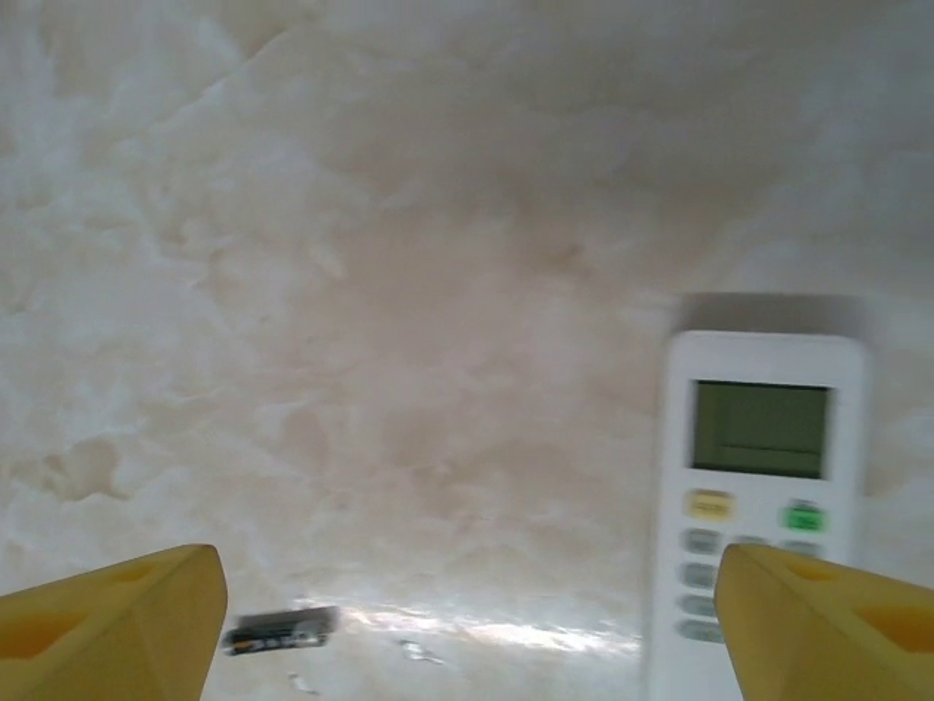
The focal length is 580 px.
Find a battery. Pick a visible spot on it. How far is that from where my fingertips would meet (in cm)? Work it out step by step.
Where the fingertips would meet: at (471, 573), depth: about 9.3 cm
Battery: at (278, 633), depth: about 21.9 cm
Forward = object depth - fingertip depth = 21.9 - 9.3 = 12.6 cm
Right of the fingertips: about -7.3 cm
Down from the fingertips: about 7.1 cm
Distance = sqrt(forward^2 + right^2 + down^2) = sqrt(12.6^2 + (-7.3)^2 + 7.1^2) = 16.2 cm
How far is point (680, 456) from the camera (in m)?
0.173
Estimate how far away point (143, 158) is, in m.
0.228
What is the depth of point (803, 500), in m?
0.165
